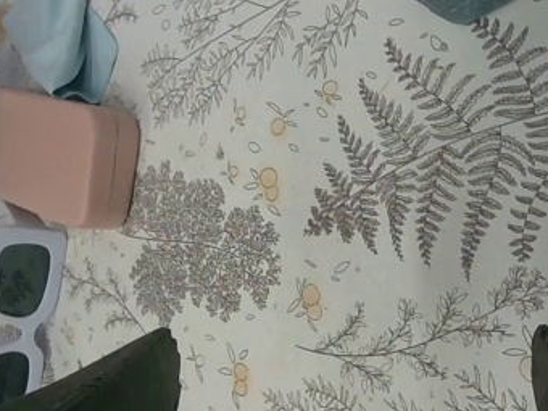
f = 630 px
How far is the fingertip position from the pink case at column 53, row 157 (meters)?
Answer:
0.288 meters
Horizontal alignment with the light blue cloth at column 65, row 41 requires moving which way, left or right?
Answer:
left
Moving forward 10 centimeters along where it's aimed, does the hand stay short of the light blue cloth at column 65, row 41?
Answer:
yes
